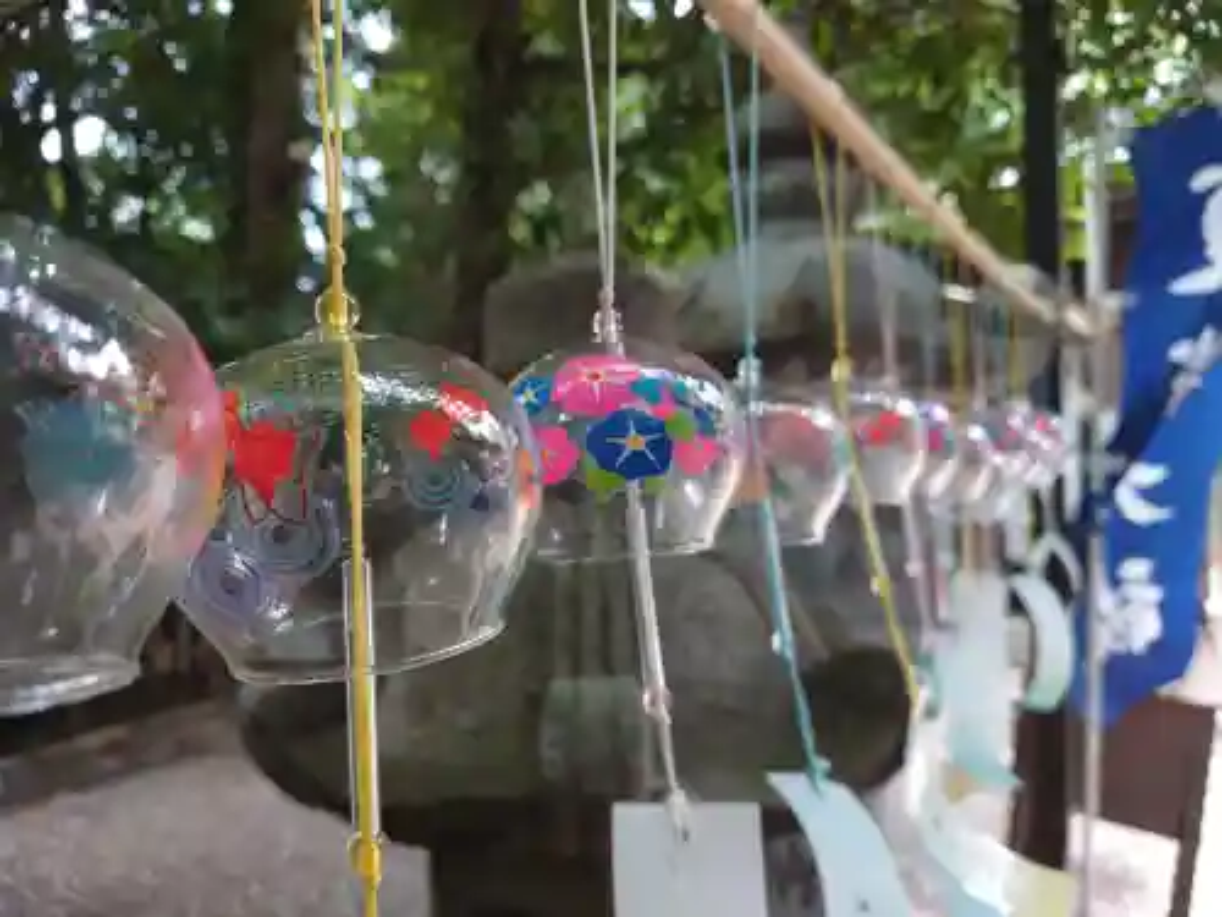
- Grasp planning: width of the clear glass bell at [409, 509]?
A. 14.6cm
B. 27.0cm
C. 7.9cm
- C
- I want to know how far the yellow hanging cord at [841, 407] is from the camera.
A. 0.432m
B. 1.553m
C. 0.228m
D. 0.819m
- D
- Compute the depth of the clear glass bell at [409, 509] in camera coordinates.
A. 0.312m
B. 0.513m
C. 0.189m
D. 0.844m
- B
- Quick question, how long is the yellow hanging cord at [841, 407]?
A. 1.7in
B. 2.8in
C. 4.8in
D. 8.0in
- D
